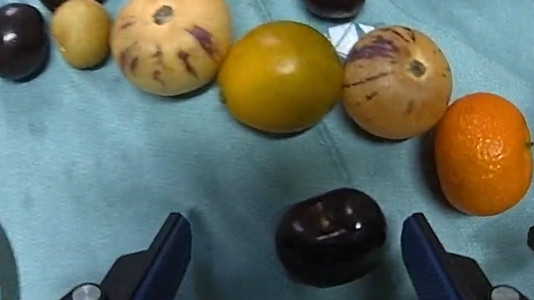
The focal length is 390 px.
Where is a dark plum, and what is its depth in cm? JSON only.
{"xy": [332, 237], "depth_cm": 11.2}
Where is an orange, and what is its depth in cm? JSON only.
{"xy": [480, 139], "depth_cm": 11.9}
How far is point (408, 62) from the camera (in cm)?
12.8
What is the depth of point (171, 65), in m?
0.123
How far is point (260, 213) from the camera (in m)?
0.135
